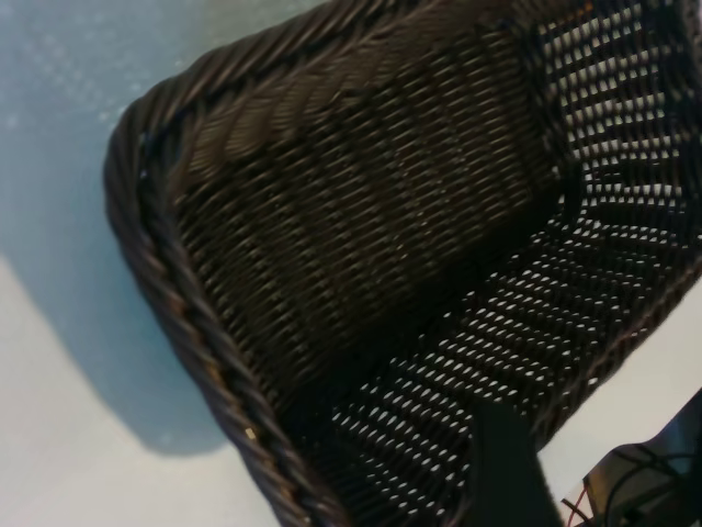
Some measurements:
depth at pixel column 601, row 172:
0.312 m
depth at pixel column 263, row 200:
0.241 m
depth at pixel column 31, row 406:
0.221 m
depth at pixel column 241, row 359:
0.174 m
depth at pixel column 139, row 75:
0.219 m
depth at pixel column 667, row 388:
0.463 m
